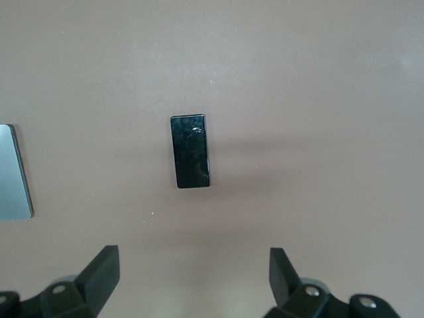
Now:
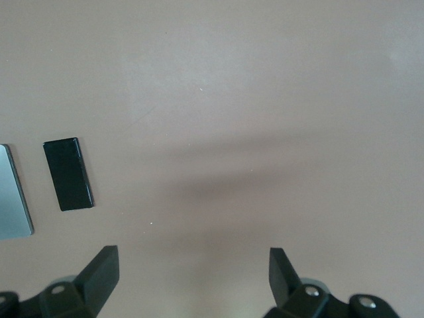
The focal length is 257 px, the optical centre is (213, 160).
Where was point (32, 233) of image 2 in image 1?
[31, 216]
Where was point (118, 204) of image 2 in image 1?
[120, 192]
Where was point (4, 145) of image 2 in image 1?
[8, 125]
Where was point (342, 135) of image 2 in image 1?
[349, 137]
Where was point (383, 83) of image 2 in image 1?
[393, 87]
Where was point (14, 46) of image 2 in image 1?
[25, 25]
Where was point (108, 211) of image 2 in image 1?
[109, 198]
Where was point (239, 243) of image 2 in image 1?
[239, 239]
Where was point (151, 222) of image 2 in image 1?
[152, 213]
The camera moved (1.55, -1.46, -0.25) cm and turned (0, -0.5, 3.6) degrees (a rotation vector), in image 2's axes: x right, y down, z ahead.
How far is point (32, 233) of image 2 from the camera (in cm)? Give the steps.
In image 1: (31, 216)
Lens distortion: small
Without the rotation = (31, 216) rotated by (0, 0.5, -3.6) degrees = (38, 227)
Shift in x = 38 - 32 = 6 px, too small to triangulate
Estimated depth ≈ 58.3 cm
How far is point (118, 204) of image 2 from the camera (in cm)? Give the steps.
In image 1: (120, 192)
Lens distortion: small
Without the rotation = (120, 192) rotated by (0, 0.5, -3.6) degrees = (125, 198)
Shift in x = 125 - 118 = 7 px, too small to triangulate
Estimated depth ≈ 57.3 cm
